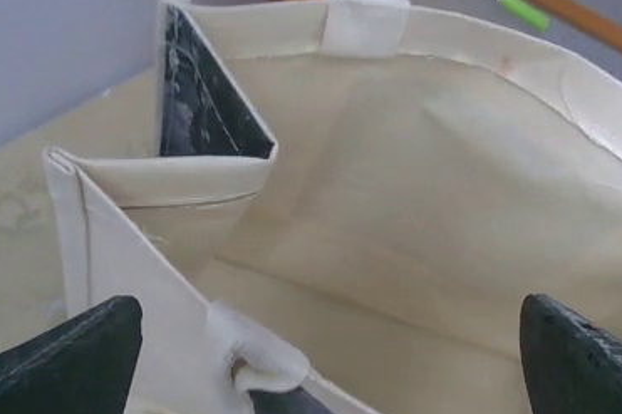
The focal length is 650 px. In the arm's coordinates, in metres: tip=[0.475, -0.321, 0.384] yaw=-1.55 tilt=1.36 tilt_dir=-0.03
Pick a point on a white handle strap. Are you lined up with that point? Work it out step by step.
White handle strap: at (253, 359)
Spot straight below the gripper: (286, 380)
Gap right in the picture ~ -0.011 m
Gap up in the picture ~ 0.006 m
Picture right, in the arm's axes = (cos(yaw), sin(yaw)) = (cos(-1.55), sin(-1.55)) = (0.021, -1.000)
Picture up, in the arm's axes = (-sin(yaw), cos(yaw)) = (1.000, 0.021)
Move = gap right * picture right + gap up * picture up = -0.011 * (0.021, -1.000) + 0.006 * (1.000, 0.021) = (0.006, 0.011) m
Target = tip + move = (0.475, -0.321) + (0.006, 0.011) = (0.481, -0.310) m
Distance to move = sqrt(0.006**2 + 0.011**2) = 0.013 m
Lined up (within 0.02 m)? 0.013 < 0.02, so yes
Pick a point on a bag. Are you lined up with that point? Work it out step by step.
Bag: at (374, 168)
Spot straight below the gripper: (286, 380)
Gap right in the picture ~ 0.064 m
Gap up in the picture ~ 0.167 m
Picture right, in the arm's axes = (cos(yaw), sin(yaw)) = (cos(-1.55), sin(-1.55)) = (0.021, -1.000)
Picture up, in the arm's axes = (-sin(yaw), cos(yaw)) = (1.000, 0.021)
Move = gap right * picture right + gap up * picture up = 0.064 * (0.021, -1.000) + 0.167 * (1.000, 0.021) = (0.168, -0.060) m
Target = tip + move = (0.475, -0.321) + (0.168, -0.060) = (0.643, -0.381) m
Distance to move = sqrt(0.168**2 + (-0.060)**2) = 0.178 m
Lined up (within 0.02 m)? 0.178 >= 0.02, so no
